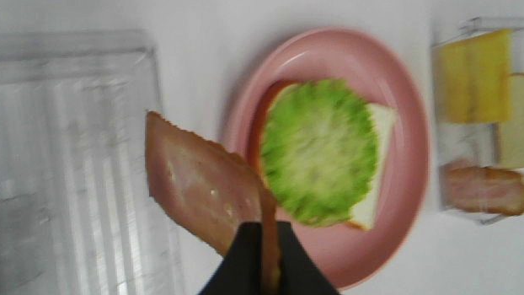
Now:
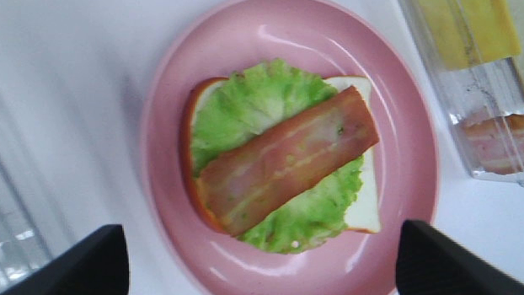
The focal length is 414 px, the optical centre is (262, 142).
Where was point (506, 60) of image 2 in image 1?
[492, 126]
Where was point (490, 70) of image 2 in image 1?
[482, 131]
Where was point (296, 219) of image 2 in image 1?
[318, 202]
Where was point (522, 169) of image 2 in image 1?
[484, 210]
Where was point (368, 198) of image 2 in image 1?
[370, 202]
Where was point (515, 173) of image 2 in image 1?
[477, 212]
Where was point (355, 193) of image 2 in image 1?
[363, 195]
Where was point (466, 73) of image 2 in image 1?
[462, 128]
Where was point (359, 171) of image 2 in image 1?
[370, 179]
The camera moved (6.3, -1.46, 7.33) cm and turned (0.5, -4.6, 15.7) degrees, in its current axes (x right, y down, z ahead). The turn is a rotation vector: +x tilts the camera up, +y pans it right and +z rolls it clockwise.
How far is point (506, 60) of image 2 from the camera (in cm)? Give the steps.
Match in image 1: (492, 126)
Lens distortion: small
Without the rotation = (492, 126) rotated by (-0.5, 4.6, -15.7) degrees = (524, 60)
Disparity in x = 524 - 506 = 18 px
Pixels from centre = 524 - 262 = 262 px
Depth = (focal length * move right - pixels from centre * move ahead) / disparity = (414 * 6.3 - 262 * 7.33) / 18 = (2608.2 - 1920.46) / 18 = 687.74 / 18 = 38.2 cm
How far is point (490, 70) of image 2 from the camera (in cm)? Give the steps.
Match in image 1: (482, 131)
Lens distortion: small
Without the rotation = (482, 131) rotated by (-0.5, 4.6, -15.7) degrees = (515, 68)
Disparity in x = 515 - 490 = 25 px
Pixels from centre = 515 - 262 = 253 px
Depth = (focal length * move right - pixels from centre * move ahead) / disparity = (414 * 6.3 - 253 * 7.33) / 25 = (2608.2 - 1854.49) / 25 = 753.71 / 25 = 30.1 cm
